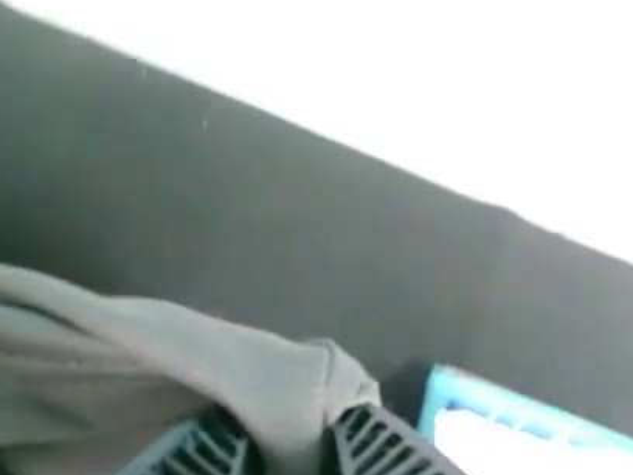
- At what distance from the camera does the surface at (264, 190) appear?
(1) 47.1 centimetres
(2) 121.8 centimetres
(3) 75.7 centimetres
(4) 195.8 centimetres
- (1)
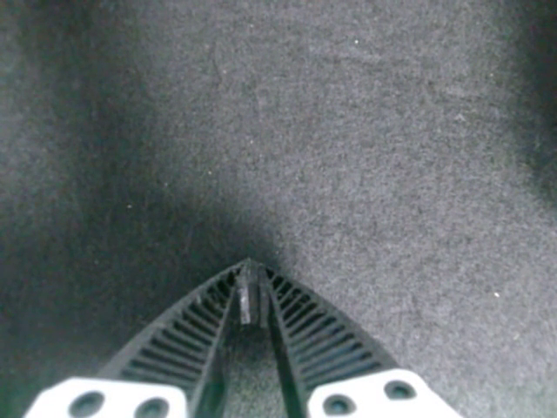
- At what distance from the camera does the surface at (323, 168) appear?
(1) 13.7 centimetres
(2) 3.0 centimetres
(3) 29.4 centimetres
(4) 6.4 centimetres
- (1)
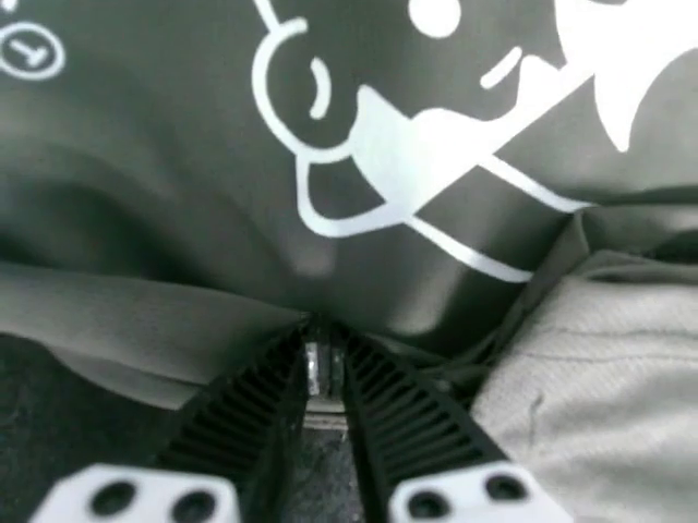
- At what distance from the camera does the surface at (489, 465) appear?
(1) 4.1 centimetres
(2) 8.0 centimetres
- (2)
